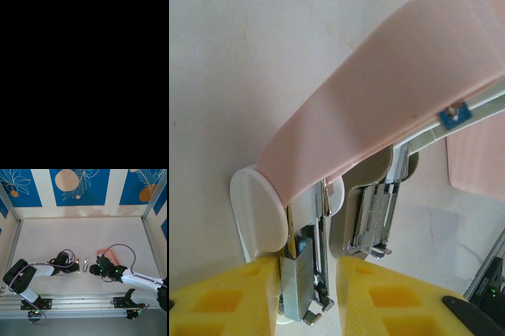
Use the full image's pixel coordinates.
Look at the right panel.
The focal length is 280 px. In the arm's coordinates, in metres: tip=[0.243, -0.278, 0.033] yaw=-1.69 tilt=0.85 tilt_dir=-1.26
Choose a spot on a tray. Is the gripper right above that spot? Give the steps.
Tray: at (485, 147)
Going straight down, the gripper lands at: (307, 269)
Offset right in the picture ≈ 0.166 m
Offset up in the picture ≈ 0.034 m
Picture right, in the arm's axes = (cos(yaw), sin(yaw)) = (cos(-1.69), sin(-1.69)) = (-0.119, -0.993)
Picture up, in the arm's axes = (-sin(yaw), cos(yaw)) = (0.993, -0.119)
Move = offset right × picture right + offset up × picture up = 0.166 × (-0.119, -0.993) + 0.034 × (0.993, -0.119) = (0.014, -0.169) m
New position = tip + move = (0.243, -0.278) + (0.014, -0.169) = (0.257, -0.447) m
Distance to move = √(0.014² + (-0.169)²) = 0.170 m
Lined up (within 0.02 m)? 0.170 ≥ 0.02, so no
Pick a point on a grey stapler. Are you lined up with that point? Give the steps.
Grey stapler: at (372, 210)
Going straight down, the gripper lands at: (307, 269)
Offset right in the picture ≈ 0.041 m
Offset up in the picture ≈ 0.012 m
Picture right, in the arm's axes = (cos(yaw), sin(yaw)) = (cos(-1.69), sin(-1.69)) = (-0.119, -0.993)
Picture up, in the arm's axes = (-sin(yaw), cos(yaw)) = (0.993, -0.119)
Move = offset right × picture right + offset up × picture up = 0.041 × (-0.119, -0.993) + 0.012 × (0.993, -0.119) = (0.007, -0.042) m
New position = tip + move = (0.243, -0.278) + (0.007, -0.042) = (0.250, -0.320) m
Distance to move = √(0.007² + (-0.042)²) = 0.043 m
Lined up (within 0.02 m)? 0.043 ≥ 0.02, so no
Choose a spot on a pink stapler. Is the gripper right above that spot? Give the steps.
Pink stapler: at (394, 105)
Going straight down, the gripper lands at: (307, 269)
Offset right in the picture ≈ -0.023 m (measured parallel to the ground, though from here the point appears right of the landing spot)
Offset up in the picture ≈ 0.050 m
Picture right, in the arm's axes = (cos(yaw), sin(yaw)) = (cos(-1.69), sin(-1.69)) = (-0.119, -0.993)
Picture up, in the arm's axes = (-sin(yaw), cos(yaw)) = (0.993, -0.119)
Move = offset right × picture right + offset up × picture up = -0.023 × (-0.119, -0.993) + 0.050 × (0.993, -0.119) = (0.052, 0.017) m
New position = tip + move = (0.243, -0.278) + (0.052, 0.017) = (0.295, -0.261) m
Distance to move = √(0.052² + 0.017²) = 0.055 m
Lined up (within 0.02 m)? 0.055 ≥ 0.02, so no
